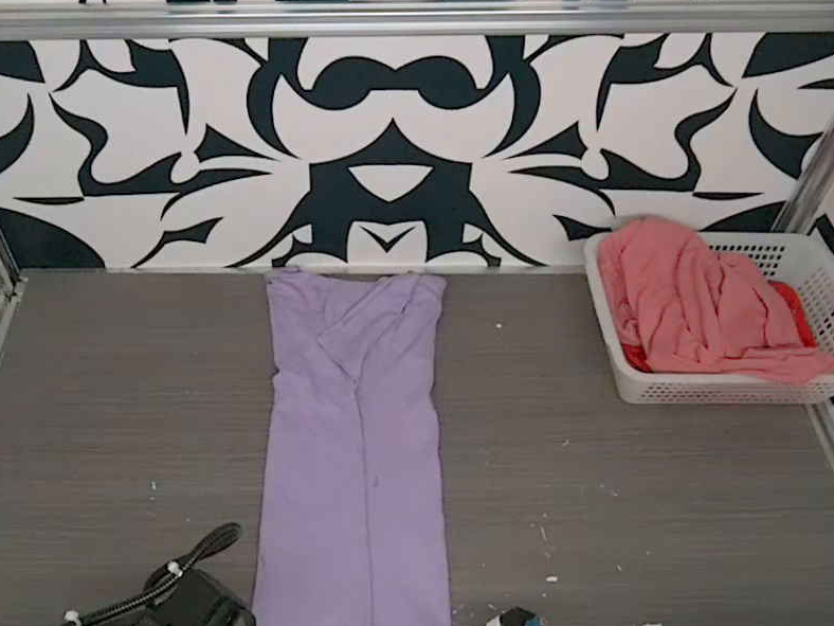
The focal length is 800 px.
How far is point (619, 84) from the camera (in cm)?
105.3
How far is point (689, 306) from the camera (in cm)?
108.7
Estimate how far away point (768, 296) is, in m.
1.086
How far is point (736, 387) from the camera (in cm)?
102.8
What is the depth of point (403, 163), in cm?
112.5
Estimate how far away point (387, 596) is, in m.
0.902
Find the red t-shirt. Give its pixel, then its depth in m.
(804, 328), 1.091 m
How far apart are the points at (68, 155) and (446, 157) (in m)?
0.529
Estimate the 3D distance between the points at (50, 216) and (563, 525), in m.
0.858
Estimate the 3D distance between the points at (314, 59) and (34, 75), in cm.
35.9
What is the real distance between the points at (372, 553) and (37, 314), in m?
0.654
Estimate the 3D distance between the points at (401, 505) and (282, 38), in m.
0.593
